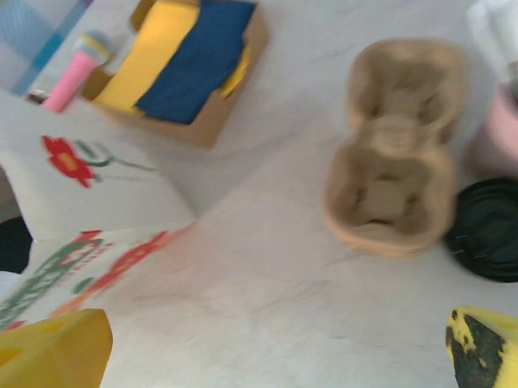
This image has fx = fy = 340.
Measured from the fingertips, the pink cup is 27.7 cm away.
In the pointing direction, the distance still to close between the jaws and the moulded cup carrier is 22.5 cm.
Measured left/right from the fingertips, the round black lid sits 20.5 cm right.
